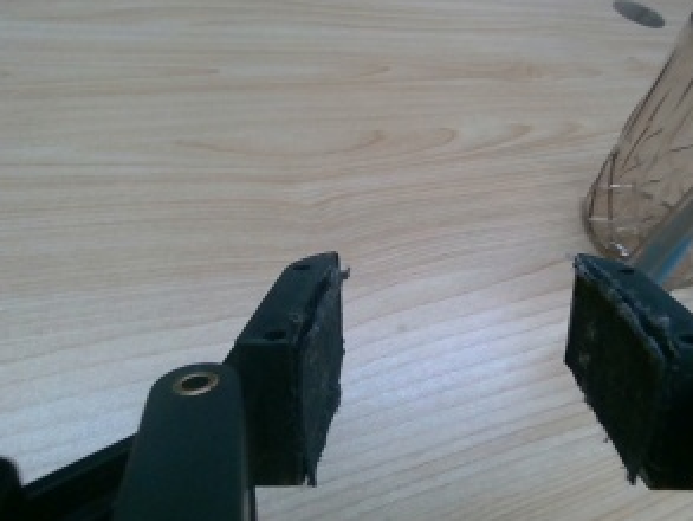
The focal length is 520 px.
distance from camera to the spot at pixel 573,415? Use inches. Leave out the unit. 7.0
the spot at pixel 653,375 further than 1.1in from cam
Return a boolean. true
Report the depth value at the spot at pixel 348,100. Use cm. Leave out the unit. 28.3
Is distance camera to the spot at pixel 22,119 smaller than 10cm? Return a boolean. false
